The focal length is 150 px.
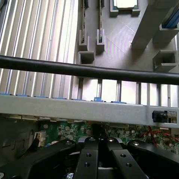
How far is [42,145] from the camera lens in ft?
0.86

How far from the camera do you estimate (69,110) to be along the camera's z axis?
0.12m

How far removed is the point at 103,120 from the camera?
0.12 m

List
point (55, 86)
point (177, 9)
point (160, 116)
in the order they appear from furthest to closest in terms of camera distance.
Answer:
point (55, 86) → point (177, 9) → point (160, 116)

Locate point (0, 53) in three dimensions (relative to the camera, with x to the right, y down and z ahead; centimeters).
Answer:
(-20.3, -8.2, 32.8)

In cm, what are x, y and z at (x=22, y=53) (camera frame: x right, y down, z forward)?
(-14.9, -8.0, 32.3)

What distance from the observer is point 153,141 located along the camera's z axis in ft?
0.83

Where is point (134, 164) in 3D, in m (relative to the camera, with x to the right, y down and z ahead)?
(0.024, 0.041, 0.079)

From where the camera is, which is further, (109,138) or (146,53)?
(146,53)

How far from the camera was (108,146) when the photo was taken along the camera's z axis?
105 mm

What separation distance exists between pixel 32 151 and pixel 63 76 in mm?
157

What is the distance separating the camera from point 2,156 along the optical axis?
0.18m

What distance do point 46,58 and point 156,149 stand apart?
0.918ft

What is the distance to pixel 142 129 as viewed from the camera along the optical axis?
260 mm

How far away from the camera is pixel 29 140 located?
25.4cm

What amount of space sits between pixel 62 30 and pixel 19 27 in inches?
4.10

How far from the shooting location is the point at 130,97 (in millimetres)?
294

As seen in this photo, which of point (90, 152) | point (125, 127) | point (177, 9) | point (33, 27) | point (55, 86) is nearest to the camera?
point (90, 152)

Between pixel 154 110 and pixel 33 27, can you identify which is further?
pixel 33 27

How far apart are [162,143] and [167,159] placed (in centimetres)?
19.4

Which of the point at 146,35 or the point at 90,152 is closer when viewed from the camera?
the point at 90,152

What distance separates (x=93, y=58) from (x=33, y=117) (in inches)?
6.68

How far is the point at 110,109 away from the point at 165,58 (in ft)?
0.70
